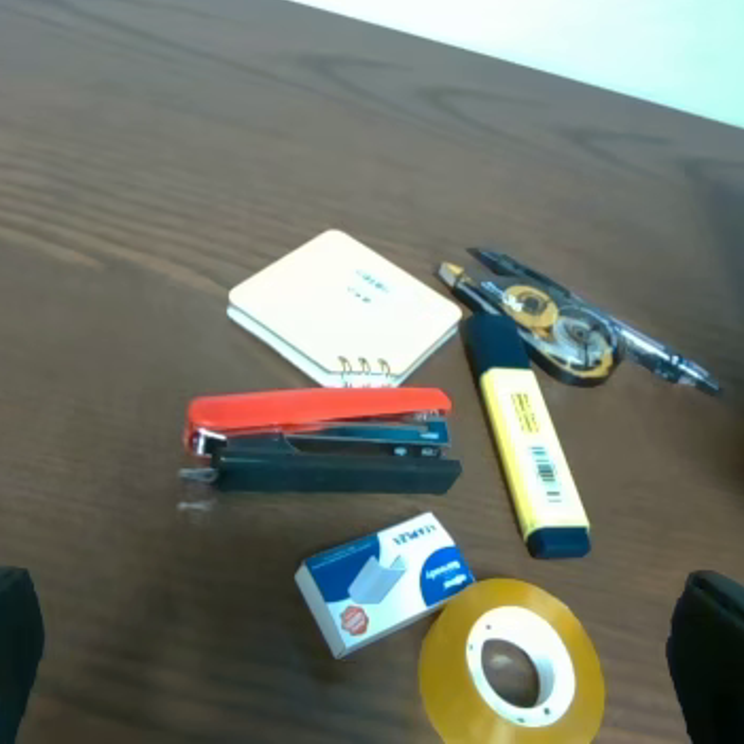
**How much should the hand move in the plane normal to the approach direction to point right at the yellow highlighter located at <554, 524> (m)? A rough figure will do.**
right 0.08 metres, down 0.09 metres

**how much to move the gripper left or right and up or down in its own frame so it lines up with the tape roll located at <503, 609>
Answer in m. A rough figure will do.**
right 0.05 metres, down 0.10 metres

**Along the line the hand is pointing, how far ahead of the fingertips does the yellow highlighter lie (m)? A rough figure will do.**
0.13 metres

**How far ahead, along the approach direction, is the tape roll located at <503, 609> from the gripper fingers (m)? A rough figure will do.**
0.09 metres

